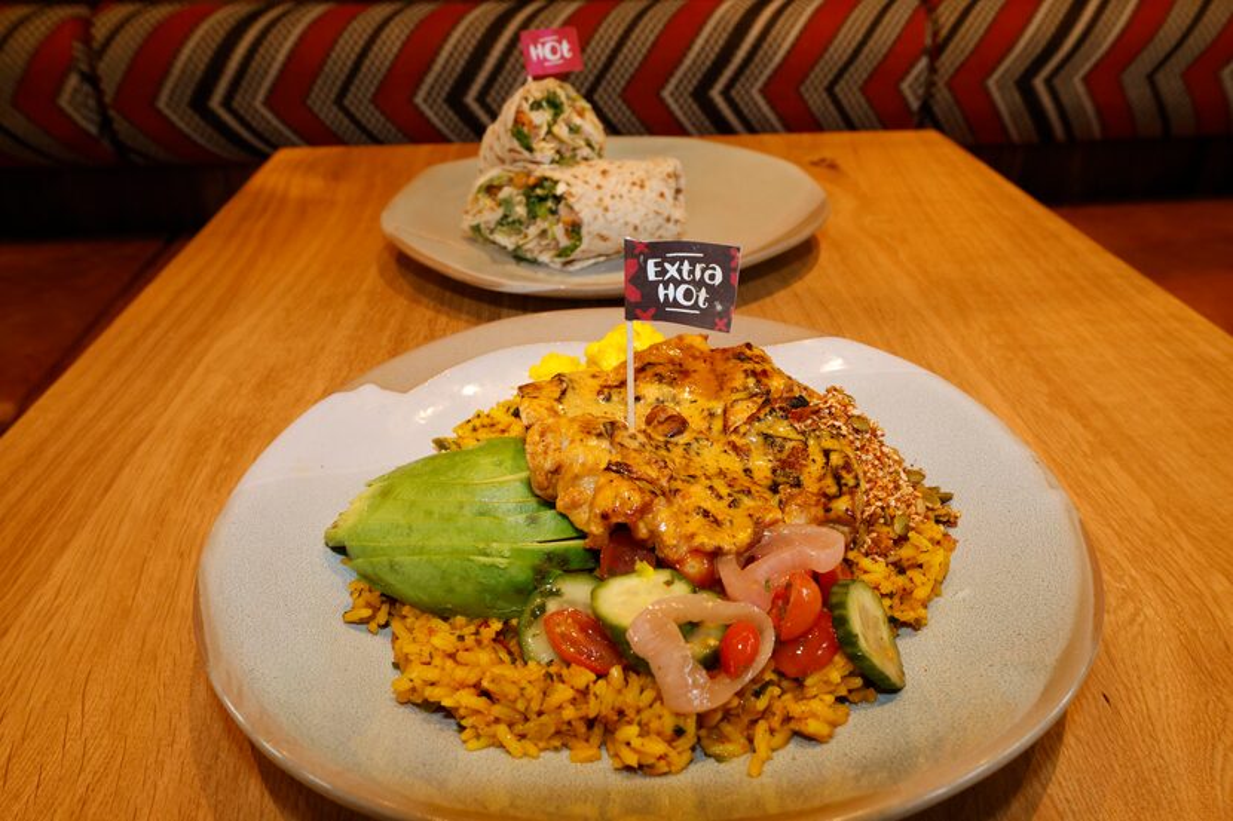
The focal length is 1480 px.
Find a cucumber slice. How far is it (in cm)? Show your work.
Position in the image: (636, 600)
Endpoints: (596, 585), (719, 639)
Span in pixels = sqrt((719 - 596)^2 + (639 - 585)^2) = 134 px
Real span ≈ 4.4 cm
Depth = focal length * real span / span in pixels = 1480 * 4.4 / 134 = 48.6 cm
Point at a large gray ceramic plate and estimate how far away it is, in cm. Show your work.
Position in the image: (710, 204)
Endpoints: (389, 239), (822, 195)
Span in pixels = sqrt((822 - 389)^2 + (239 - 195)^2) = 435 px
Real span ≈ 24.1 cm
Depth = focal length * real span / span in pixels = 1480 * 24.1 / 435 = 82.0 cm
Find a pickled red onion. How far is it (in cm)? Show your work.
Position in the image: (678, 656)
Endpoints: (630, 645), (770, 653)
Span in pixels = sqrt((770 - 630)^2 + (653 - 645)^2) = 140 px
Real span ≈ 4.4 cm
Depth = focal length * real span / span in pixels = 1480 * 4.4 / 140 = 46.5 cm
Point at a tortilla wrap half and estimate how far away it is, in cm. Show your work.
Position in the image: (575, 208)
Endpoints: (462, 220), (682, 199)
Span in pixels = sqrt((682 - 462)^2 + (220 - 199)^2) = 221 px
Real span ≈ 11.6 cm
Depth = focal length * real span / span in pixels = 1480 * 11.6 / 221 = 77.7 cm
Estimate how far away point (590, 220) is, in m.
0.763
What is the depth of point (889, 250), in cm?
81.6
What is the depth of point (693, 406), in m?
0.552
